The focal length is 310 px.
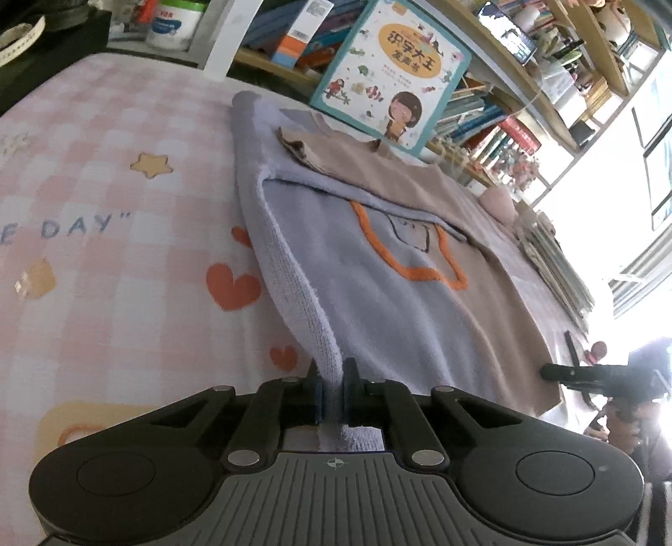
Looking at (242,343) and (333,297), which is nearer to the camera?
(242,343)

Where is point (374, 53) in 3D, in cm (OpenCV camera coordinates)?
(6.5, -40.6, 42.3)

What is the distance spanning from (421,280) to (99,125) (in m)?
0.317

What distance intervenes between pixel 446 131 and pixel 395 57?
26.7cm

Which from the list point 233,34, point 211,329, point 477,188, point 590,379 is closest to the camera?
point 211,329

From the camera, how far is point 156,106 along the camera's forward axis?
0.791 ft

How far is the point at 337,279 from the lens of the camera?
0.685ft

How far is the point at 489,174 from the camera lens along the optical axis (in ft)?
2.524

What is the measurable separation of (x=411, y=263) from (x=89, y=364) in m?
0.250

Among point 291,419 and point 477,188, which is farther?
point 477,188

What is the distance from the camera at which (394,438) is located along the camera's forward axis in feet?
0.224

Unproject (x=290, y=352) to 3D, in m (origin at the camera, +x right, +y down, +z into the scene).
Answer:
(-0.025, 0.034, 0.168)

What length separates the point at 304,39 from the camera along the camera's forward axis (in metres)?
0.386

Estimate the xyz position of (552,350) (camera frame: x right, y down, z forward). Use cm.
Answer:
(33.0, 9.2, 39.0)

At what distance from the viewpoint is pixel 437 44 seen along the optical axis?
43.4 cm

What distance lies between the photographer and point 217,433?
71 millimetres

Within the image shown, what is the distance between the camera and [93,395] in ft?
0.318

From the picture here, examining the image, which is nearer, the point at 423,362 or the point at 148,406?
the point at 148,406

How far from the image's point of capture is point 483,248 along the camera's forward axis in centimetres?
40.3

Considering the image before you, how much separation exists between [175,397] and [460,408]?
0.374 feet

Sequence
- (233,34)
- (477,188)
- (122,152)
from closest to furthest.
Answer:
(122,152)
(233,34)
(477,188)

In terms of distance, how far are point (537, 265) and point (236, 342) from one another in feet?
2.185

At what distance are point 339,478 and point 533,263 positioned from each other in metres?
0.747
